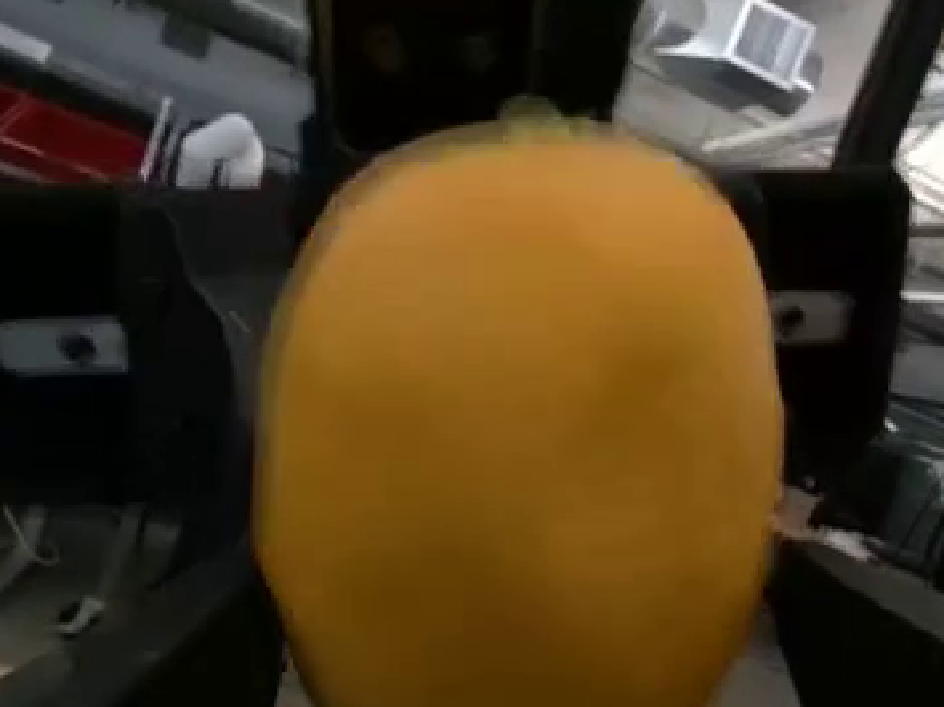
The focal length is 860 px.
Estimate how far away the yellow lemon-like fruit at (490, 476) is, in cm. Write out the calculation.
Physical span ≈ 5.5 cm
Edge pixels: (258, 467), (776, 488)
Span in pixels = √((776 - 258)² + (488 - 467)²) = 518 px
Distance from the camera = focal length × physical span / span in pixels = 860 × 5.5 / 518 = 9.1 cm
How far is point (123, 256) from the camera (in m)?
0.142
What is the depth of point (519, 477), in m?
0.085
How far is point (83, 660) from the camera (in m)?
0.072
